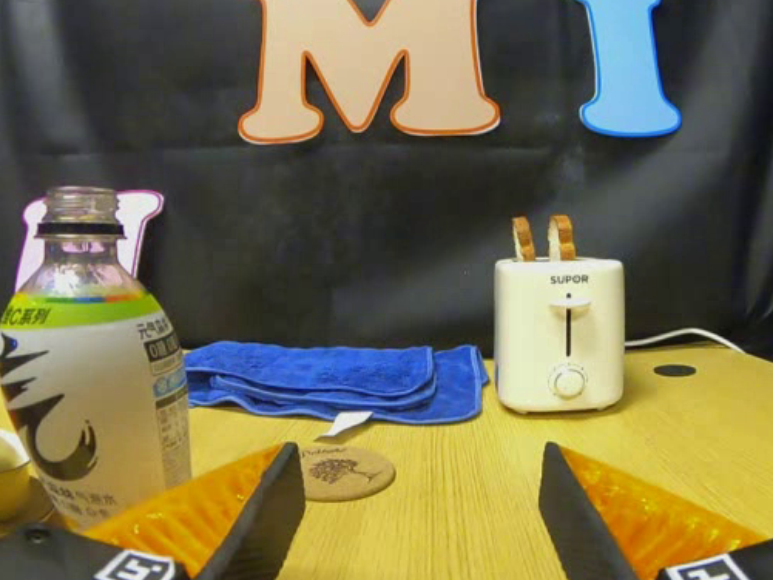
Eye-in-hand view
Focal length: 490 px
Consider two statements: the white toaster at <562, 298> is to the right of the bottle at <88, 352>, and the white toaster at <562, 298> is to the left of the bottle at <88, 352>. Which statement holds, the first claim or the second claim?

The first claim

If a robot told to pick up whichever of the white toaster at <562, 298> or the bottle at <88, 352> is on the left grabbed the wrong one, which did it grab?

The white toaster

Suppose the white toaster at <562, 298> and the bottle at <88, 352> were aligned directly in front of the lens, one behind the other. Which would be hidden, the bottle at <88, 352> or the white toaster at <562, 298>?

The white toaster

